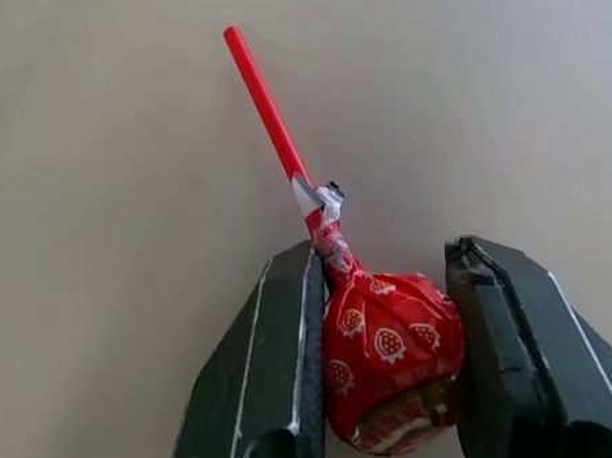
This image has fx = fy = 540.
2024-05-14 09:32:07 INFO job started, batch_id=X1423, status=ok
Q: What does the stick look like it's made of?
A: Plastic
Q: Determine whether the red lollipop at x=389, y=359 is positioned at a distance of less than 4 inches from the camera. Answer in JSON.
A: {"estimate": true}
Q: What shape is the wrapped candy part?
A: Roughly round, like a ball
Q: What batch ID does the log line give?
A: X1423
Q: Out of the spot at pixel x=460, y=397 and the spot at pixel x=120, y=294, which is closer in? Answer in JSON.
A: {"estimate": "spot at pixel x=460, y=397"}
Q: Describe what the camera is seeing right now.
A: A wrapped red lollipop with a red stick sits between two dark gripper jaws. Its wrapper has a pattern of small strawberries. The background is a plain greyish surface.
